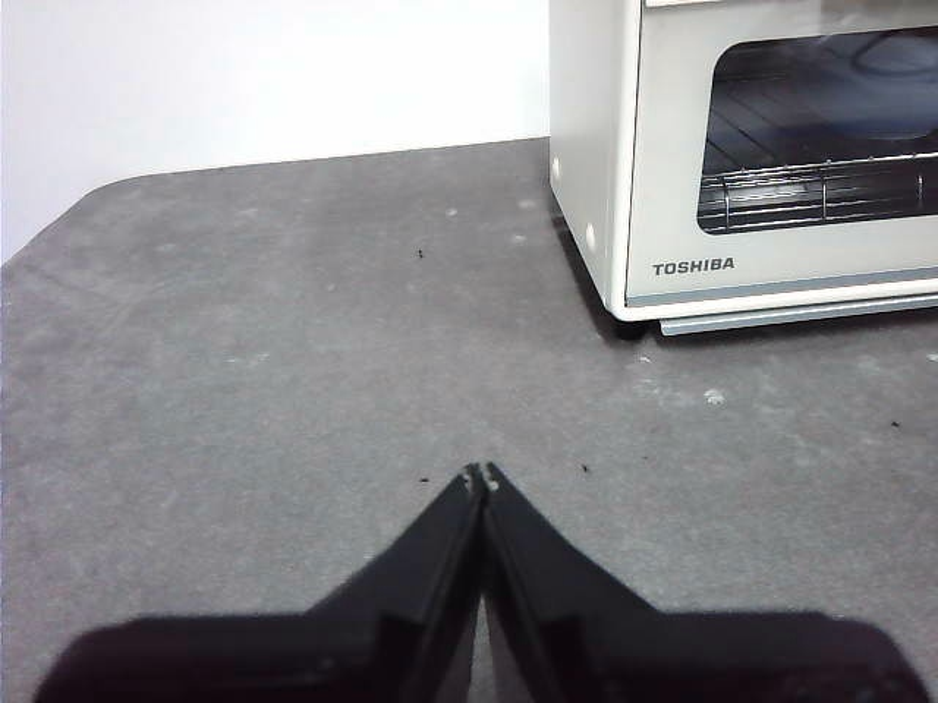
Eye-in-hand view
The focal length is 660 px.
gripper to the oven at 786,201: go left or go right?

Going by the photo, right.

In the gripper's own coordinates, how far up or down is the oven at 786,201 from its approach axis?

It's 26 mm up.

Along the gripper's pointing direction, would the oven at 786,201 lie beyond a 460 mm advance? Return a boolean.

False

